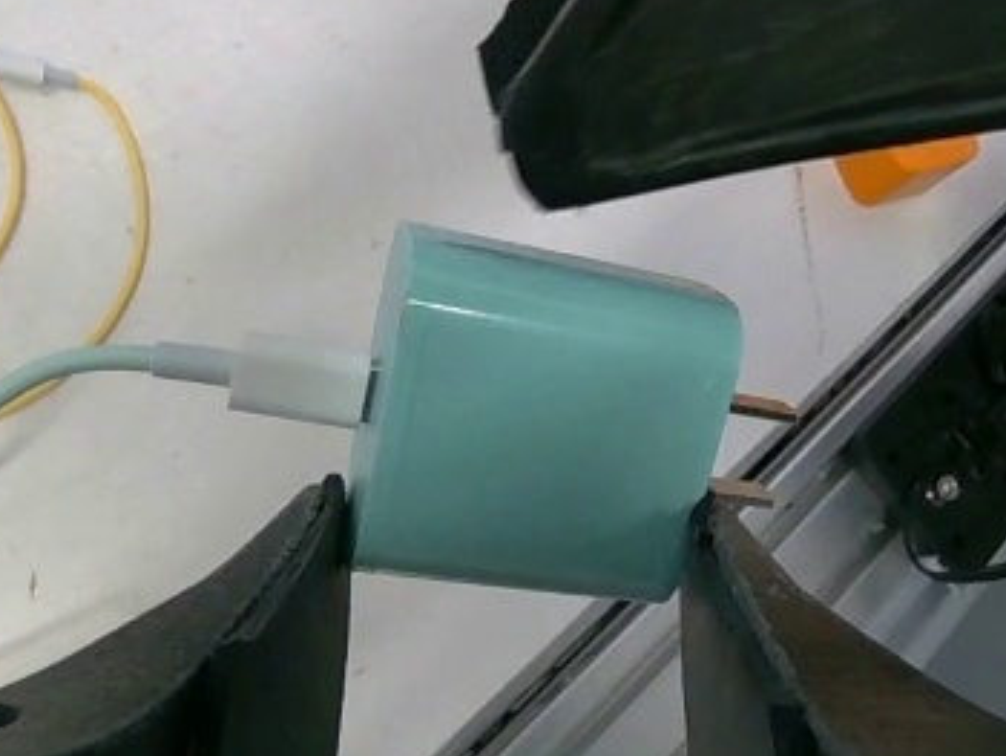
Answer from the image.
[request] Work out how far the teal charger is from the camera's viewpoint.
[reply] roughly 13 centimeters
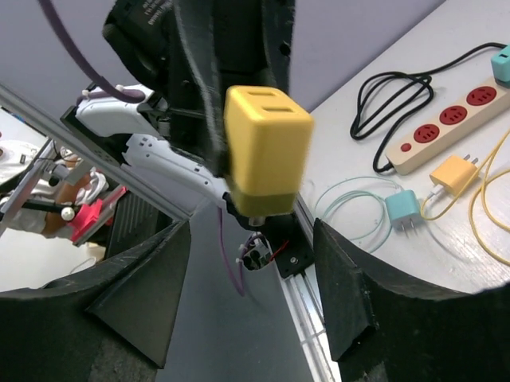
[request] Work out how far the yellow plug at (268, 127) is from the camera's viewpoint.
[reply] roughly 11 centimeters
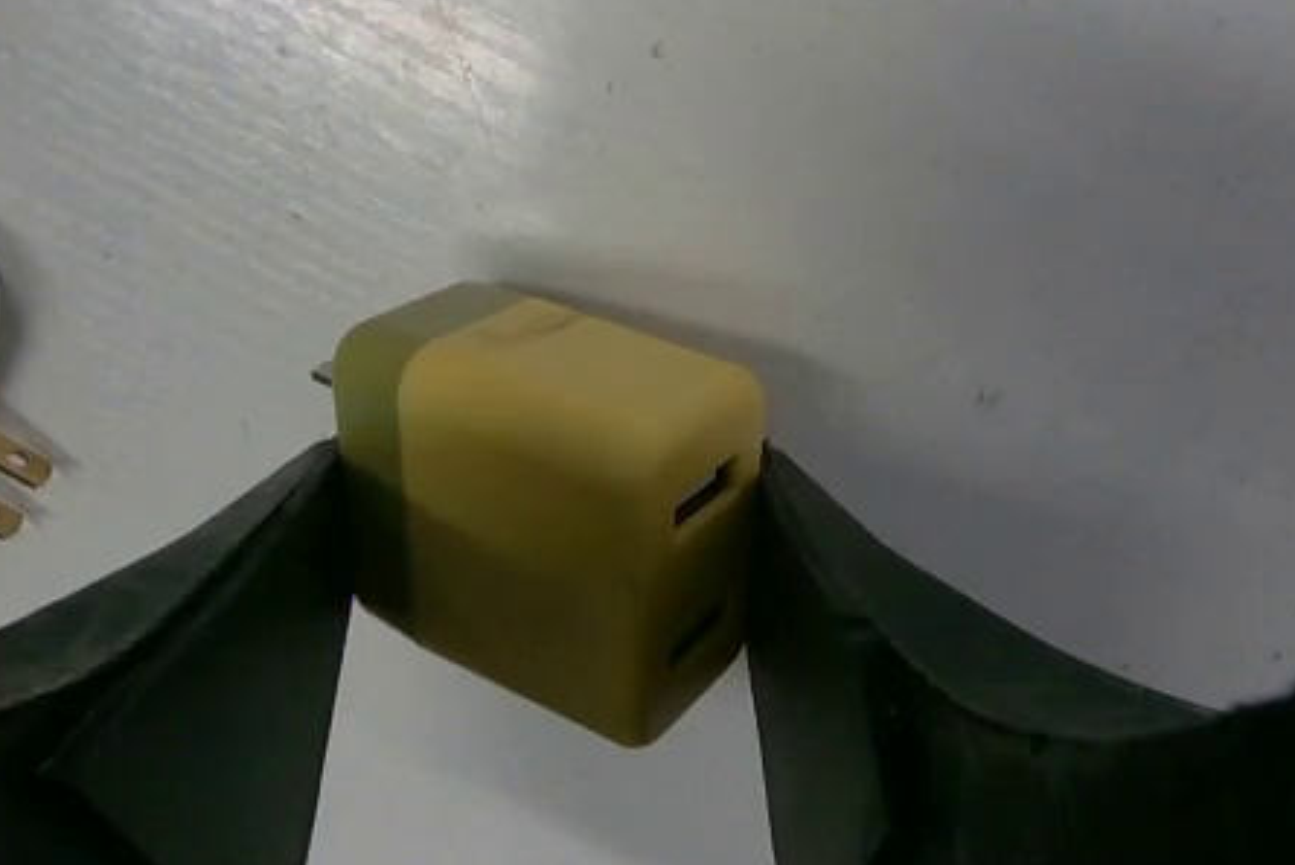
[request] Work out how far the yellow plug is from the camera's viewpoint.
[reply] roughly 12 centimeters
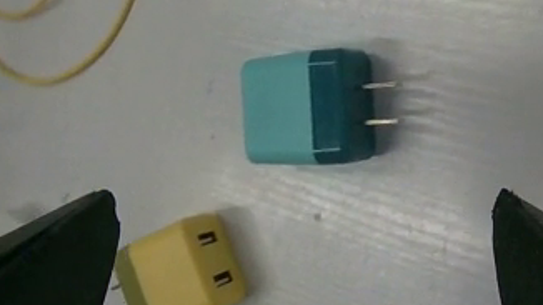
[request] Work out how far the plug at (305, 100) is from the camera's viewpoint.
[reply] roughly 23 centimeters
